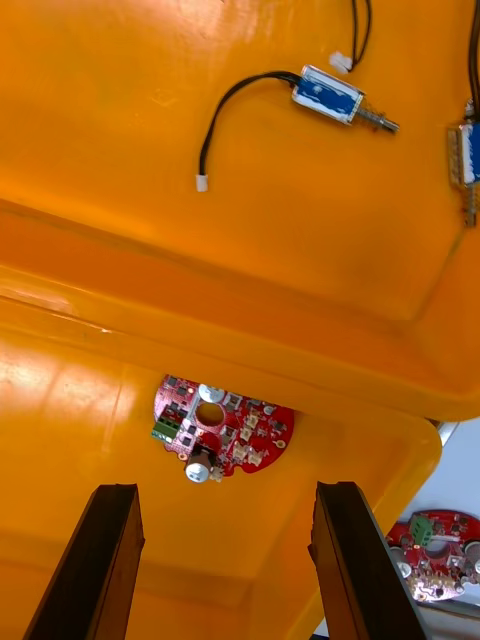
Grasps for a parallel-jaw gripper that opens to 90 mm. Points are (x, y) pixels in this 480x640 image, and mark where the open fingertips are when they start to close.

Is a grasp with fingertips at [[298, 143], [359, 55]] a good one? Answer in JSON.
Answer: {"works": true}

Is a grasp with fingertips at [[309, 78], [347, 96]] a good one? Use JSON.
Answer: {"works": false, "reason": "too_narrow"}

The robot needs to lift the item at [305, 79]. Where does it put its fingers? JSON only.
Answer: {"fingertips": [[305, 137], [342, 55]]}

